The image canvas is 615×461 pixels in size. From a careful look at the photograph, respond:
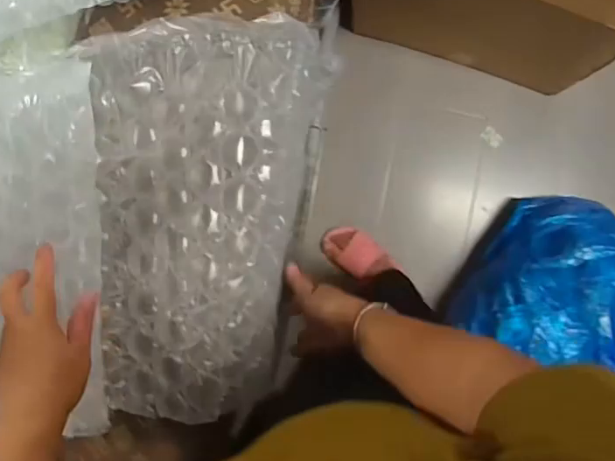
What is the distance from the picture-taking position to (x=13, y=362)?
0.356 metres

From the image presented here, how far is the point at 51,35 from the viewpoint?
428 millimetres

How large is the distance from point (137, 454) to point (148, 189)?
253mm

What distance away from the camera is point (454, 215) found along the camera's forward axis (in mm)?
1218

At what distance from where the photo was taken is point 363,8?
3.493 ft

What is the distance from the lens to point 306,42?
0.439 metres

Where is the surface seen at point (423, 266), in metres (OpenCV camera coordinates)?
(0.268, 0.079, 1.218)

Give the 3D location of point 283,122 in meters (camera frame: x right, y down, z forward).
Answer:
(-0.018, -0.088, 0.439)

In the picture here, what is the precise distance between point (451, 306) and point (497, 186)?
33.2cm

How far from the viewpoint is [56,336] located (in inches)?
14.58

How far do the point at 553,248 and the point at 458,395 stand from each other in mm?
741

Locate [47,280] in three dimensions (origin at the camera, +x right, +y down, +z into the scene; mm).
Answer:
(-209, 40, 398)

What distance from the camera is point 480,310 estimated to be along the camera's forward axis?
1.040 m

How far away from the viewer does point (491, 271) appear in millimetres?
1071

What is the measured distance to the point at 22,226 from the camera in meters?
0.394
